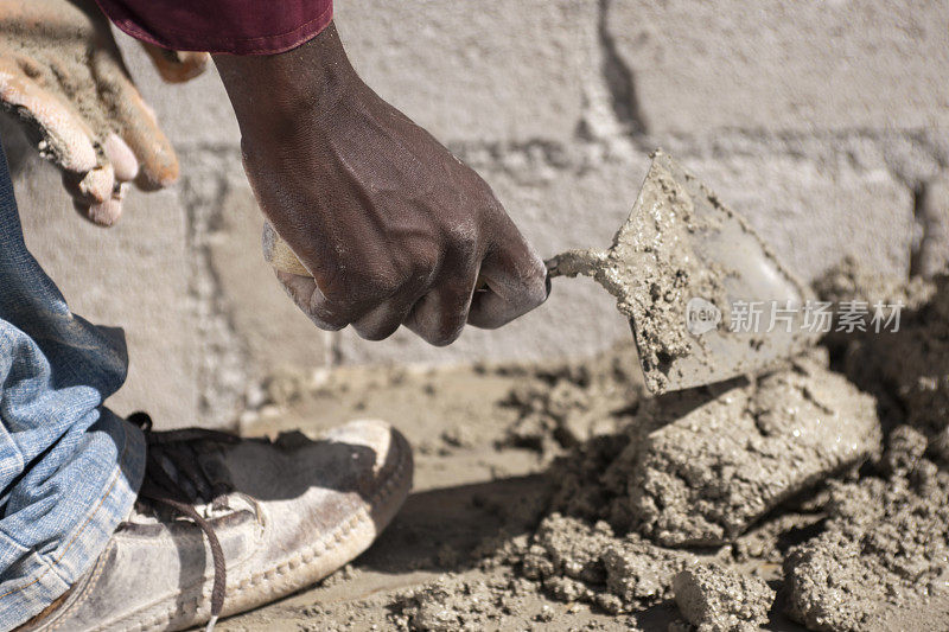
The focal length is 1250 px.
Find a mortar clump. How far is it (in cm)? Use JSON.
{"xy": [723, 454], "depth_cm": 57.9}
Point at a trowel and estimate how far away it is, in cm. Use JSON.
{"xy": [681, 282], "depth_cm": 57.7}
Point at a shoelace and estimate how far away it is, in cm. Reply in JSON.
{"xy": [185, 486], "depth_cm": 56.4}
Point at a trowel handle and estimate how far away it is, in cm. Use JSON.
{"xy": [553, 265], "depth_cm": 56.8}
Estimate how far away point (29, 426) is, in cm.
51.0
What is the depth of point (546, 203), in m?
0.801
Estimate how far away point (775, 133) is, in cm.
78.8
